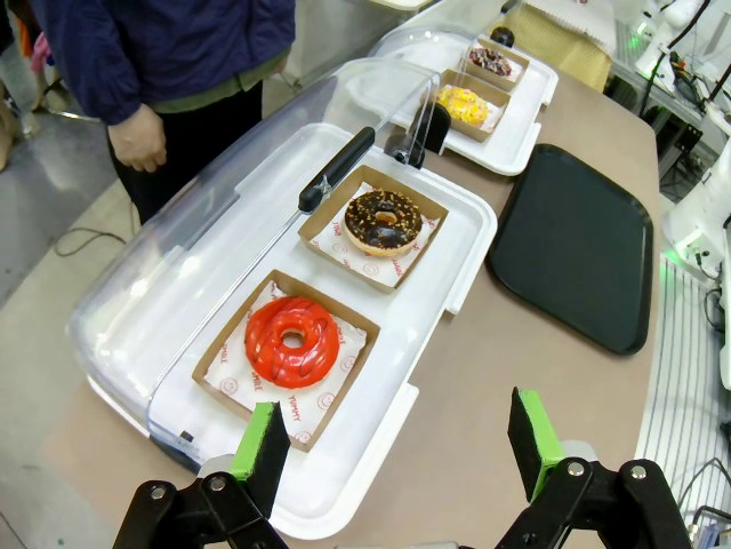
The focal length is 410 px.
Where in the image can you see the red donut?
[294, 341]
